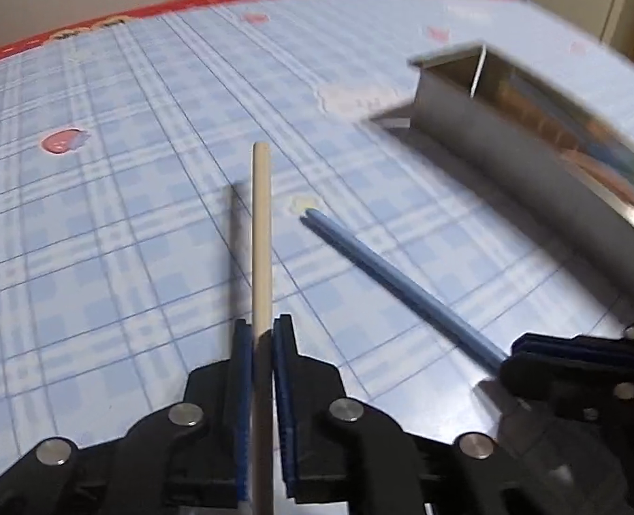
> Determine whether the cream chopstick @ (261,229) is positioned at a distance of less than 0.07 metres from the camera. Yes or no?
No.
> Which is nearer to the camera, would you say: the point at (585,301) or the point at (85,479)?
point at (85,479)
> Say the depth of the point at (327,64). (Unit: meters)
0.289
> What's the distance from my viewpoint to the point at (92,184) in meters?
0.185
